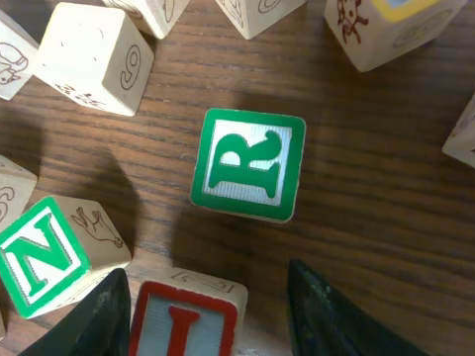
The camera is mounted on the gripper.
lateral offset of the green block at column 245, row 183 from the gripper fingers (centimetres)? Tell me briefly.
1.3 centimeters to the right.

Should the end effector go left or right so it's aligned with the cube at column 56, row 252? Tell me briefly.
Left, judging by the image.

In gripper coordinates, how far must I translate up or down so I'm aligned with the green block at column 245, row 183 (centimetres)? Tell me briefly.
It's 3.1 centimeters up.

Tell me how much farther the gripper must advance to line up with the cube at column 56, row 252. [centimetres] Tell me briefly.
Approx. 1.0 centimeters.

